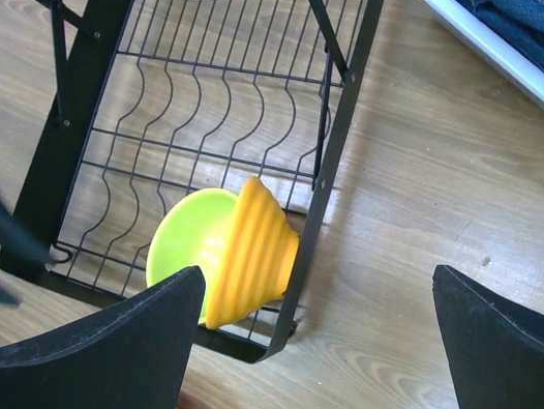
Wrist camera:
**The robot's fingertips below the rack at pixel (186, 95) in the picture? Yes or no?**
Yes

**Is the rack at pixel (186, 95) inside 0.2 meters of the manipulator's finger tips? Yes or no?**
No

